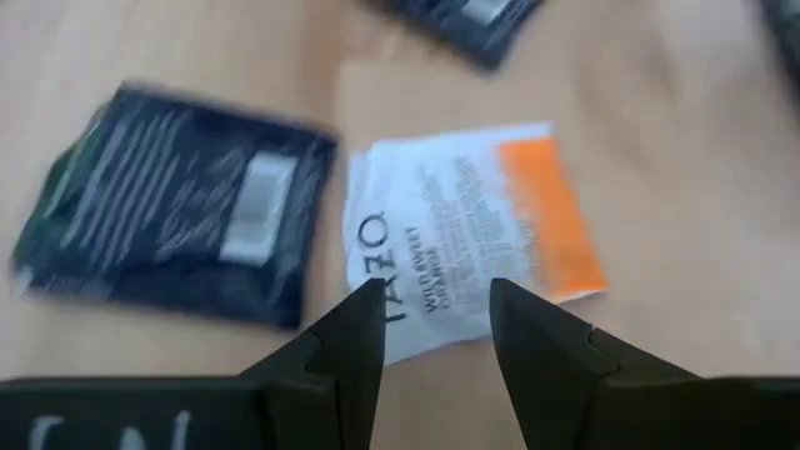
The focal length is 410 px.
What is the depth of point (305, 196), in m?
0.120
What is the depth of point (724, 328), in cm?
13.2
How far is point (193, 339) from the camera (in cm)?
10.5
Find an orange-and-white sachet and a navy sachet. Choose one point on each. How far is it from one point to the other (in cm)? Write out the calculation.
Orange-and-white sachet: pixel (469, 238), depth ≈ 12.6 cm
Navy sachet: pixel (175, 225), depth ≈ 11.0 cm
Gap in the image plane ≈ 8.3 cm
Depth gap = 12.6 - 11.0 = 1.6 cm
Distance = √(gap in the image plane² + depth gap²) = √(8.3² + 1.6²) = 8.5 cm
